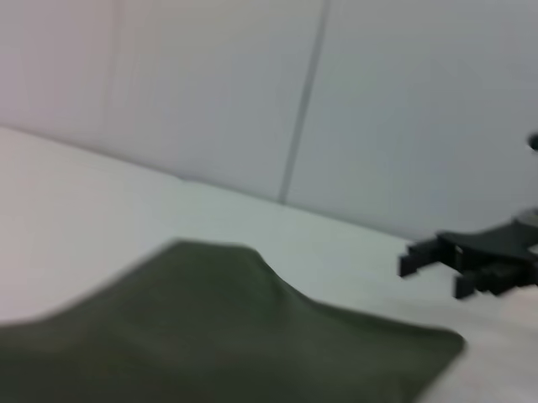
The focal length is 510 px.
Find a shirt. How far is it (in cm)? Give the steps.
Position in the image: (219, 335)
Opposite edges: (29, 321), (399, 321)
Span in pixels = 399 - 29 = 370 px
Real span ≈ 31.8 cm
Depth = focal length · real span / span in pixels = 510 · 31.8 / 370 = 43.8 cm
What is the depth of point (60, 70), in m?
0.984
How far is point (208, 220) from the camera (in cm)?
70.8
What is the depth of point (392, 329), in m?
0.469
